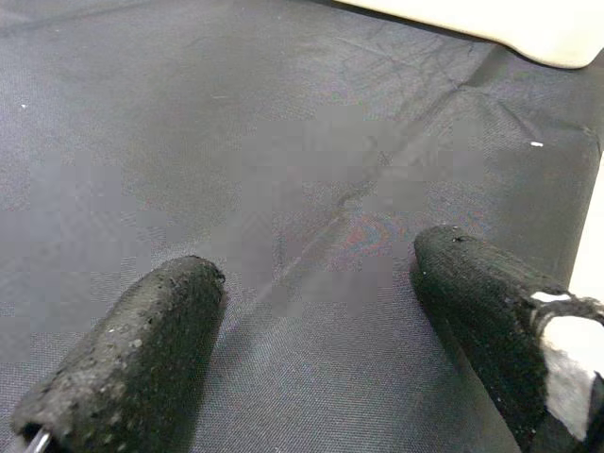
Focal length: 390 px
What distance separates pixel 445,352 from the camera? 10.4 cm
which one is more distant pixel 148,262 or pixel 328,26 Pixel 328,26
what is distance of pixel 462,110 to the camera 19.0 cm
